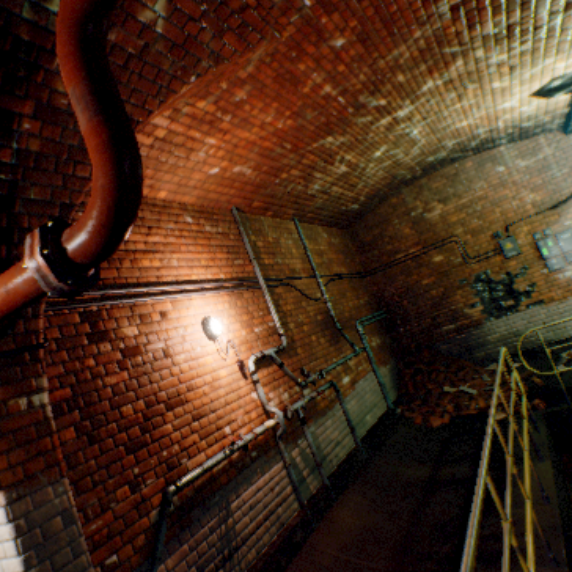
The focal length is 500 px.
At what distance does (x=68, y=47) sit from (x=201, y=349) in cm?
341

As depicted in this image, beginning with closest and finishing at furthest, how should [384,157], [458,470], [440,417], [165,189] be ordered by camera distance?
[165,189], [458,470], [384,157], [440,417]

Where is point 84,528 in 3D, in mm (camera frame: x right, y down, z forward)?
(-1336, 1608, 3057)

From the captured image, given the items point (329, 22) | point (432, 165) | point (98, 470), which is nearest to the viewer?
point (98, 470)

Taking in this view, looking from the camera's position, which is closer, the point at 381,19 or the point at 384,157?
the point at 381,19

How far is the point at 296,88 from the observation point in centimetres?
514

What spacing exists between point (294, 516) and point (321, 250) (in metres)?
5.55

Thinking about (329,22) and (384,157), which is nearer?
(329,22)

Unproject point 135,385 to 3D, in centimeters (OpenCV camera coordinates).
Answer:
(-127, 84, 402)

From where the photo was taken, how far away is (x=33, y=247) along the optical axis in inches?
85.5

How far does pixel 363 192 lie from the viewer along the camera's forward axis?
1020 cm

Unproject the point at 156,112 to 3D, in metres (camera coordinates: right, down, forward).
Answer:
(-1.05, -1.37, 3.97)

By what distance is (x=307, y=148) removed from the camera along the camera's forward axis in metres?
6.72

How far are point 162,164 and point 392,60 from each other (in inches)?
100.0

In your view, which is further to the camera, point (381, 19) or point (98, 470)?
point (381, 19)

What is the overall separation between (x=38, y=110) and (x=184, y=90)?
4.35 ft

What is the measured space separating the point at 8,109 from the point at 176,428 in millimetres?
2821

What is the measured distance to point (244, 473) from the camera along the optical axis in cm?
489

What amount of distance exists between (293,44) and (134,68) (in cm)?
163

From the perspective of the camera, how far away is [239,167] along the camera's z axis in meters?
6.04

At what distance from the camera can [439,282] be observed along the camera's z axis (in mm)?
11511

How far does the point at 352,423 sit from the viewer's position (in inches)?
311

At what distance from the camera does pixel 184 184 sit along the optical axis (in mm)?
5572
